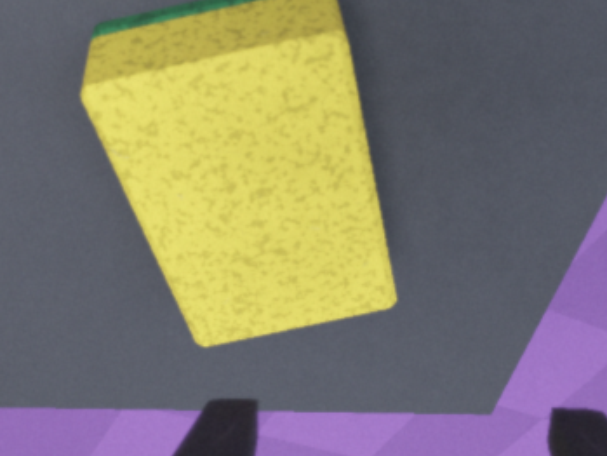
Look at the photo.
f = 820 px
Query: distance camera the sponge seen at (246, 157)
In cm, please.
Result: 19.7 cm
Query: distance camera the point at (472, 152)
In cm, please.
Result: 24.2 cm
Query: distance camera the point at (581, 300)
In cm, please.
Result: 29.3 cm
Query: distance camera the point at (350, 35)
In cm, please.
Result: 21.2 cm
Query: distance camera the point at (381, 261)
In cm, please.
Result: 22.5 cm
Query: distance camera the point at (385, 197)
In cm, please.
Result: 25.0 cm
